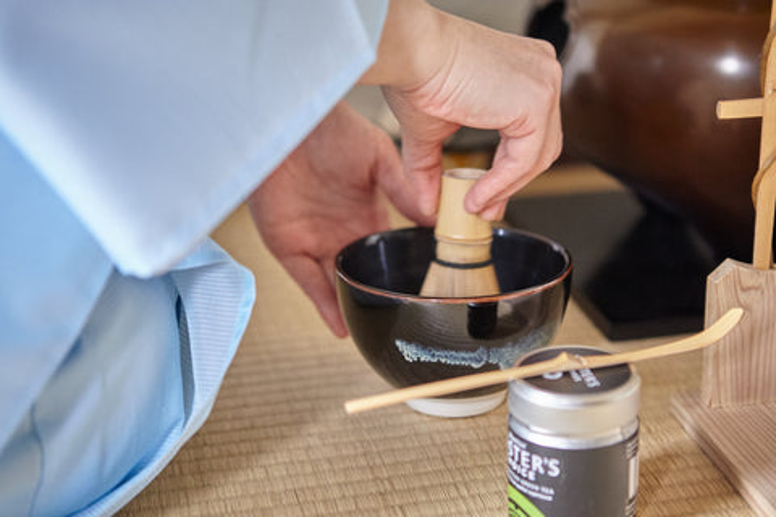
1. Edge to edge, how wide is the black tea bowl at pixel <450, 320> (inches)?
around 4.6 inches
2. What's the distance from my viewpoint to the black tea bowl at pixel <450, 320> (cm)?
around 69.5 centimeters
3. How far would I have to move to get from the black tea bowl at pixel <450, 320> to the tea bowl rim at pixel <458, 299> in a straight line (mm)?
around 12 millimeters
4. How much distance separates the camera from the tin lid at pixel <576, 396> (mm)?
around 594 millimeters
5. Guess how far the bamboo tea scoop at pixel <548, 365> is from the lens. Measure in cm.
around 61.1 centimeters
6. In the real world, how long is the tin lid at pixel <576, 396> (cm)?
around 5.7 centimeters
